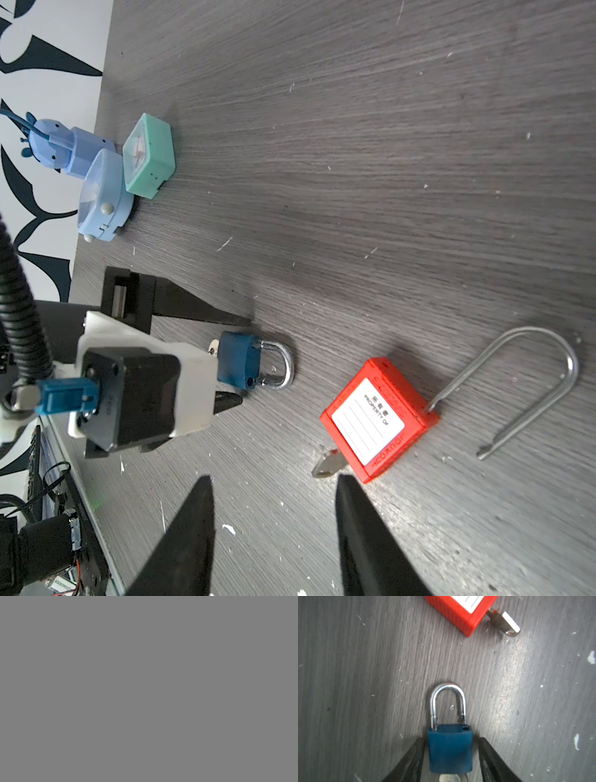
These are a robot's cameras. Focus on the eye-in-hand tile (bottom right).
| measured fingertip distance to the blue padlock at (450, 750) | 0.009 m |
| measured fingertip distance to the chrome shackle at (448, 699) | 0.039 m |
